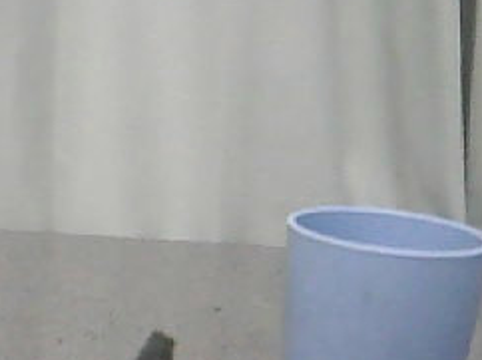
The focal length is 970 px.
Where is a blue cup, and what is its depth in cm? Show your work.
Position in the image: (385, 297)
Opposite edges: (284, 354), (464, 358)
Size in the image = √((464 − 284)² + (358 − 354)²) = 180 px
Real size ≈ 6.7 cm
Depth = focal length × real size ÷ size in the image = 970 × 6.7 ÷ 180 = 36.1 cm
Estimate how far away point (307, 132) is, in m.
0.786
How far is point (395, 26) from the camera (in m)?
0.761
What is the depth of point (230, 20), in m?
0.760
